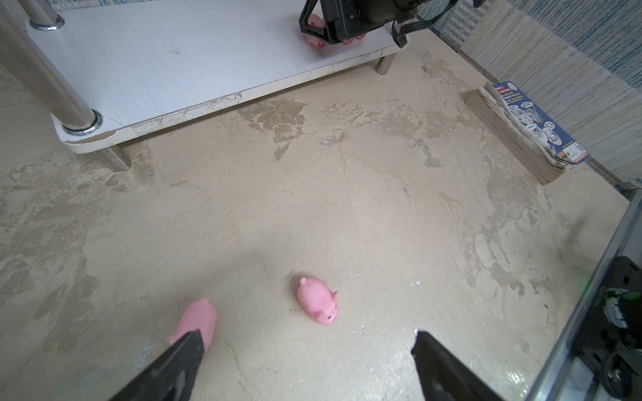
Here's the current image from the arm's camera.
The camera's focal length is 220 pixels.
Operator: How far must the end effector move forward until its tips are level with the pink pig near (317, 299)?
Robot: About 3.5 in.
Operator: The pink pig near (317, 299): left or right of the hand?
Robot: Right.
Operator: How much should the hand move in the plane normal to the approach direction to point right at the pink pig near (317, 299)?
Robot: Right: 0.4 in / down: 3.8 in.
